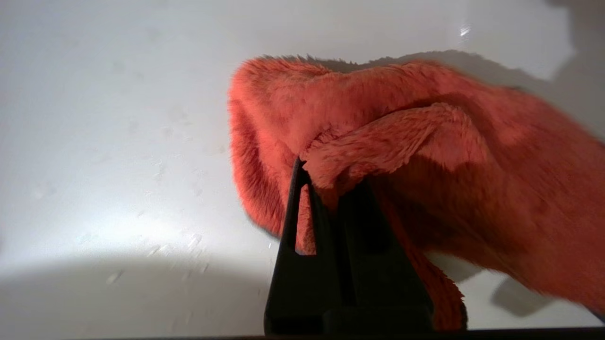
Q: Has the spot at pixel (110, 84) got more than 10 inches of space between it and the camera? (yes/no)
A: No
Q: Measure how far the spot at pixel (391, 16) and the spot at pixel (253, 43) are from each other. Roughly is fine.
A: Approximately 2 inches
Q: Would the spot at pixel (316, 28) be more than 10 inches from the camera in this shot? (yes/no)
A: No
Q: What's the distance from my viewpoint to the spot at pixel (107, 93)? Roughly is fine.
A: Approximately 5 inches
